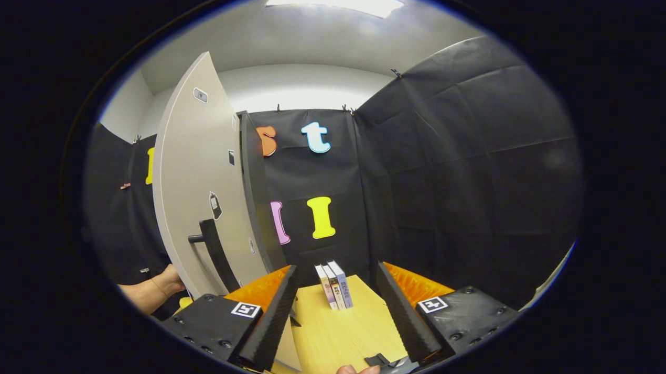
The dark handle at column 215, row 250 — depth in m?
Answer: 0.131 m
How far into the scene is the cabinet door at column 199, row 198, counting from the camera in m?
Answer: 0.171 m
The spot at pixel column 225, row 113 — depth in m?
Answer: 0.298 m
What's farther from the viewpoint: the spot at pixel column 315, row 175 or the spot at pixel column 397, row 157?
Answer: the spot at pixel column 315, row 175
Please tell me the depth of the spot at pixel column 363, row 274 as seen from the camera. Give it in m.
Answer: 1.034 m
Is the camera more than 3 m away from the spot at pixel column 368, row 213? True or false?
Answer: false
At what distance from the camera does the spot at pixel column 387, row 164 appear in m?
Answer: 0.873 m
Estimate how far from the lens the spot at pixel column 401, row 202 is. Give it in m.
Answer: 0.790 m
